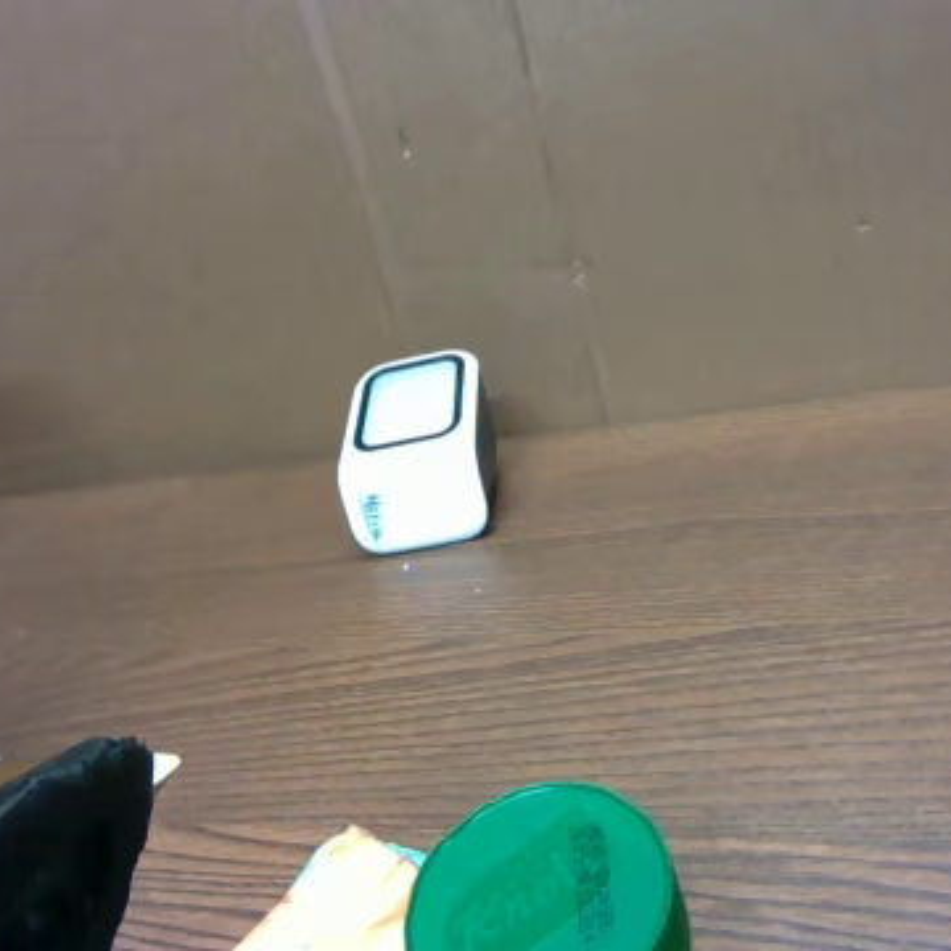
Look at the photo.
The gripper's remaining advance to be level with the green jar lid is seventy-four millimetres.
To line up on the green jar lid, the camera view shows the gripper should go down.
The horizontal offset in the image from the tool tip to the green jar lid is three millimetres left.
